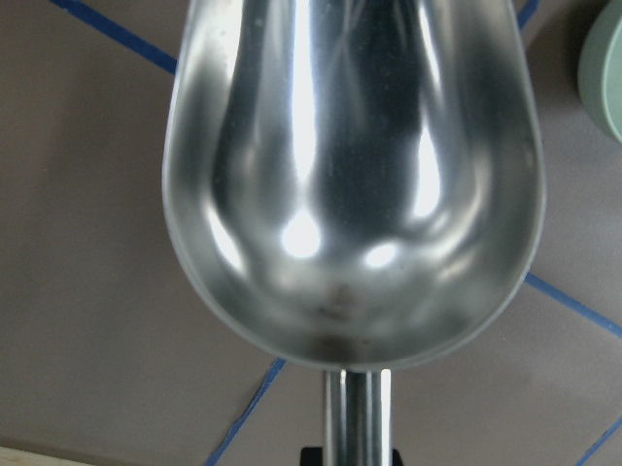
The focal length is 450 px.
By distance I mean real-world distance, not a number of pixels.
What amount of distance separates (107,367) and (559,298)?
41.1 centimetres

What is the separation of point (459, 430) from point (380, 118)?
42.8 centimetres

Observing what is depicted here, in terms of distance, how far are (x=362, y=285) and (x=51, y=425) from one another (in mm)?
377

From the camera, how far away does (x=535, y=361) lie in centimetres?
45.3

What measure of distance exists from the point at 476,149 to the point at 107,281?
0.29 metres

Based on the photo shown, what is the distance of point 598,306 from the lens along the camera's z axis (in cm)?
43.9

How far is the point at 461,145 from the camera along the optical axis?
0.491ft

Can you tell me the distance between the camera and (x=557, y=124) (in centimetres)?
35.8

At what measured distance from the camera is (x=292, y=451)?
1.452 ft

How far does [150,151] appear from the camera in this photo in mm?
313

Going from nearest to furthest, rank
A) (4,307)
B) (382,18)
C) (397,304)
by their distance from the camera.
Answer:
1. (397,304)
2. (382,18)
3. (4,307)

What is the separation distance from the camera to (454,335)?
131mm

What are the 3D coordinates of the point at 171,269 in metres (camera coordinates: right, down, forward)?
(-0.109, 0.029, 0.349)

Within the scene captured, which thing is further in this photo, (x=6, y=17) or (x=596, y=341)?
(x=596, y=341)

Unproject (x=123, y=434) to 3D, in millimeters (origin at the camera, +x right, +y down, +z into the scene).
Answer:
(-168, 182, 401)

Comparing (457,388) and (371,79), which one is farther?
(457,388)

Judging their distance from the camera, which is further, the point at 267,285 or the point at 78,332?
the point at 78,332

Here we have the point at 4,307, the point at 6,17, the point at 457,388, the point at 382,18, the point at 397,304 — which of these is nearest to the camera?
the point at 397,304

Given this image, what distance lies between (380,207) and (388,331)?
3.9cm

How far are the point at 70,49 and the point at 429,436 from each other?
1.528ft

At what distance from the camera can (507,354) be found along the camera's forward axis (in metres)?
0.44

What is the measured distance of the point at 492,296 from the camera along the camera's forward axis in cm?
13.8

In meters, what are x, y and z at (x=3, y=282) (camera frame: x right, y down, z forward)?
(-0.228, 0.038, 0.330)
